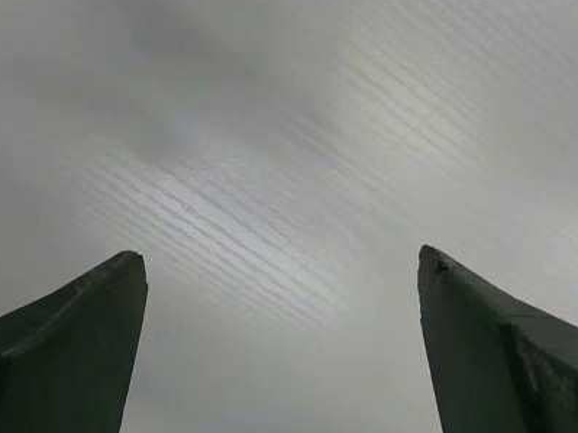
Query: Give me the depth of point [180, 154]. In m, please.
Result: Roughly 0.19 m.
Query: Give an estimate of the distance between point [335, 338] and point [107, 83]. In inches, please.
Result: About 5 in.
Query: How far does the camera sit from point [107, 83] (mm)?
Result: Around 180 mm.
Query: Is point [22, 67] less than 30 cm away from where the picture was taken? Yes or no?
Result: Yes
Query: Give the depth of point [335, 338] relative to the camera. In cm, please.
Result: Approximately 23 cm.
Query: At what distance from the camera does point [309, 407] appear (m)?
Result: That's 0.24 m.
